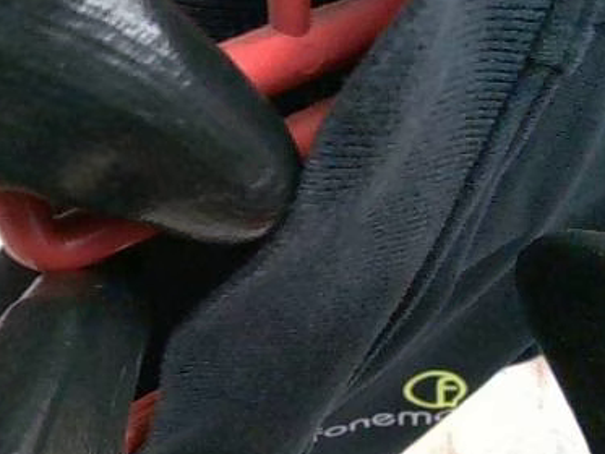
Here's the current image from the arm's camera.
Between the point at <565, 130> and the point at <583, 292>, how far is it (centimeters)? Somewhere around 4.0 cm.
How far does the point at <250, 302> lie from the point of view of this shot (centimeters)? Approximately 8.8 cm.
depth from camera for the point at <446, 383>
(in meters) I'd say 0.207 m.
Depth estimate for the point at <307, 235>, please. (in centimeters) That's 8.4 cm.
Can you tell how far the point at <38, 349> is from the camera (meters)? Maybe 0.062 m.
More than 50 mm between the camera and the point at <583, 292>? yes
